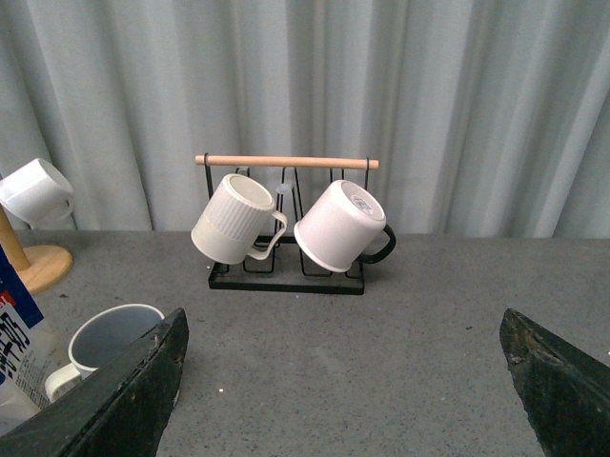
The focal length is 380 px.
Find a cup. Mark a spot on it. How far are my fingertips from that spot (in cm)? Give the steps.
Where the fingertips would meet: at (335, 318), depth ≈ 10.0 cm
Cup: at (240, 207), depth ≈ 46.0 cm
Ahead = object depth - fingertip depth = 46.0 - 10.0 = 36.0 cm
Right of the fingertips ≈ -8.6 cm
Down from the fingertips ≈ -5.4 cm
Distance = √(ahead² + right² + down²) = √(36.0² + (-8.6)² + (-5.4)²) = 37.4 cm
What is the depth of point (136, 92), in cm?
59.2
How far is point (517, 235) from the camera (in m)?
0.72
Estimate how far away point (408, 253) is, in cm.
64.6
